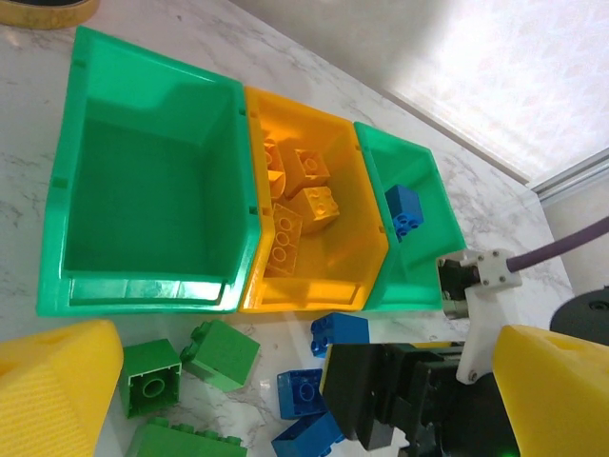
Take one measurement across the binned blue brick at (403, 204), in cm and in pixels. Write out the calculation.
Actual span ≈ 4.8 cm
Endpoints: (398, 185), (411, 230)
Apparent span = sqrt((411 - 398)^2 + (230 - 185)^2) = 47 px
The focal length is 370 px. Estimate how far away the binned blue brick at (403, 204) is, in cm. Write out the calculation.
Depth = focal length * actual span / apparent span = 370 * 4.8 / 47 = 37.8 cm
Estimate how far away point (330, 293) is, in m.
0.307
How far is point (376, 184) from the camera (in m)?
0.345
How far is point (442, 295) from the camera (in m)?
0.228
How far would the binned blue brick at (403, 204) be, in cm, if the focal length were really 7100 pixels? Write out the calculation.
Depth = focal length * actual span / apparent span = 7100 * 4.8 / 47 = 725.1 cm
